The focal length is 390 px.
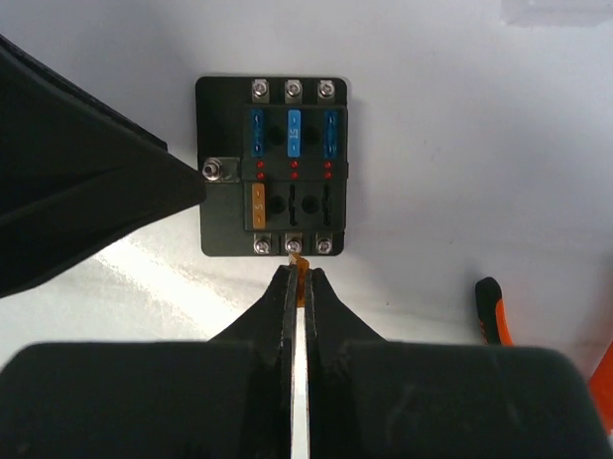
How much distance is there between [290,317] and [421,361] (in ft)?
0.20

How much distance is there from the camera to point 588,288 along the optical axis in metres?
0.21

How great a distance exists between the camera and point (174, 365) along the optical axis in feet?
0.11

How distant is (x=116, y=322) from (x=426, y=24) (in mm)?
213

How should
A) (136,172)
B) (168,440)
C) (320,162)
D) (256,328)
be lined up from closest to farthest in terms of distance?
(168,440), (256,328), (136,172), (320,162)

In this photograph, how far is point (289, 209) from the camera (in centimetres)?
17.4

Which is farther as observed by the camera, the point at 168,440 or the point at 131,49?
the point at 131,49

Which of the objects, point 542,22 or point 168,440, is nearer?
point 168,440

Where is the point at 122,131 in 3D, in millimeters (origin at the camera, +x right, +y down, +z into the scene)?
(-59, -32, 125)

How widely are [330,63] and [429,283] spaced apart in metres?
0.12

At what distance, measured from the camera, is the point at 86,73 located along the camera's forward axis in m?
0.18

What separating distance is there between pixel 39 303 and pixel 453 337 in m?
0.22

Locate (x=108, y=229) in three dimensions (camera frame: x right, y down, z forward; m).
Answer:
(-0.069, 0.000, 0.136)

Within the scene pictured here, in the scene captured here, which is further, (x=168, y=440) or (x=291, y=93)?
(x=291, y=93)

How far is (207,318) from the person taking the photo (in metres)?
0.20

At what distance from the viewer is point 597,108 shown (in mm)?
191

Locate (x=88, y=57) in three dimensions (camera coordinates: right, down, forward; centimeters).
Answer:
(-10.0, -8.0, 17.8)

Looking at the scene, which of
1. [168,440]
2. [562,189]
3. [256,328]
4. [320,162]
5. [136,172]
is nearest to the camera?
[168,440]

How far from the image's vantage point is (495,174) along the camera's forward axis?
0.20 m

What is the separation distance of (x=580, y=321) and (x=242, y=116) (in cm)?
21.0

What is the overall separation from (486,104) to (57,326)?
24.6cm

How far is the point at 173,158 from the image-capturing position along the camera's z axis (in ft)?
0.47

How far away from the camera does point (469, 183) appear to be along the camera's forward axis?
0.20 m
